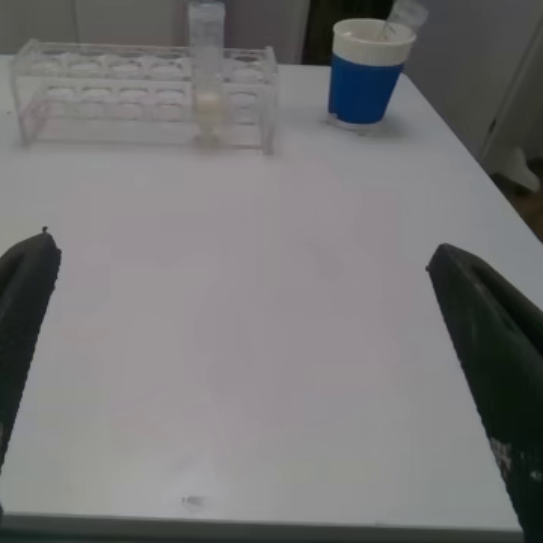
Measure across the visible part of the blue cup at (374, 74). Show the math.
Actual size: about 6.3 cm
Endpoints: (332, 72), (398, 76)
Apparent size = sqrt((398 - 332)^2 + (76 - 72)^2) = 66 px
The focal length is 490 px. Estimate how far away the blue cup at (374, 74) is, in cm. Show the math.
Distance = focal length * actual size / apparent size = 490 * 6.3 / 66 = 46.8 cm
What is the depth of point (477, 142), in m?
1.532
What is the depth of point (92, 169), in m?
0.435
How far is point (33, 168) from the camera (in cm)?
43.5
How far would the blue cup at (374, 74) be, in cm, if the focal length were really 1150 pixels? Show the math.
Distance = focal length * actual size / apparent size = 1150 * 6.3 / 66 = 109.8 cm
